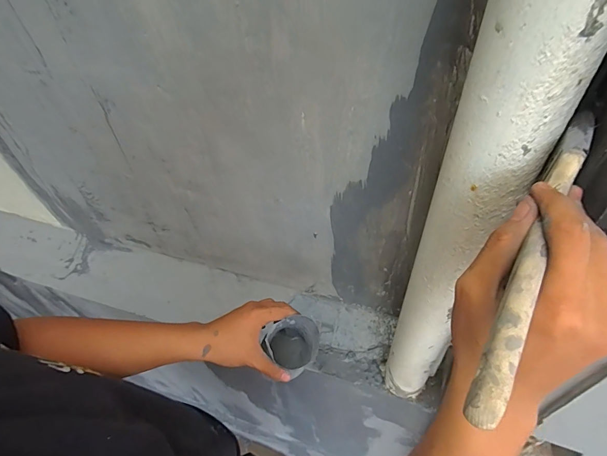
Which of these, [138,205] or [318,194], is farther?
[138,205]

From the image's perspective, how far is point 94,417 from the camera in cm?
27.1

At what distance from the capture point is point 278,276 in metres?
0.757

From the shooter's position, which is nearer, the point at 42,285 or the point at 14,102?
the point at 14,102

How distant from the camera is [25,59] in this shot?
551mm

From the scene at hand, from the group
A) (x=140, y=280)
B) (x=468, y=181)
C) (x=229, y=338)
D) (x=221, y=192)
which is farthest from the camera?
(x=140, y=280)

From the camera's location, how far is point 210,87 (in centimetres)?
47.1

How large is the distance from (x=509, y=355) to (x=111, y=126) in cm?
65.3

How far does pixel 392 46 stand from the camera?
1.157 feet

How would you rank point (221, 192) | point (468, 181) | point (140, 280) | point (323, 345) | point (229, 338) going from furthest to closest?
point (140, 280) → point (323, 345) → point (221, 192) → point (229, 338) → point (468, 181)

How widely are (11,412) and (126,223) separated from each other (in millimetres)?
663

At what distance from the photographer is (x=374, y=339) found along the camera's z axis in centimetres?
70.7

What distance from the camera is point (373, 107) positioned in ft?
1.342

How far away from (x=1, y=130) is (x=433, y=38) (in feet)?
2.760

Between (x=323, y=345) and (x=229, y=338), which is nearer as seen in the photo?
(x=229, y=338)

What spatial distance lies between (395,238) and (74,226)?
2.814ft

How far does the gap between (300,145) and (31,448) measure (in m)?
0.407

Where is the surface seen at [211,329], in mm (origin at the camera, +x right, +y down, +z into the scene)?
(-123, 136, 464)

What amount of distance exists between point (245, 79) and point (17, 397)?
0.388 metres

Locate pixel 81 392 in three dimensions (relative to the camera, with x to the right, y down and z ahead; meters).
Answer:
(-0.180, 0.133, 0.284)

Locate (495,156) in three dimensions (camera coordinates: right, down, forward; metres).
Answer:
(0.141, -0.052, 0.247)

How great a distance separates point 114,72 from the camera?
50.8 centimetres

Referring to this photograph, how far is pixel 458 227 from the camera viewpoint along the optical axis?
0.307 m
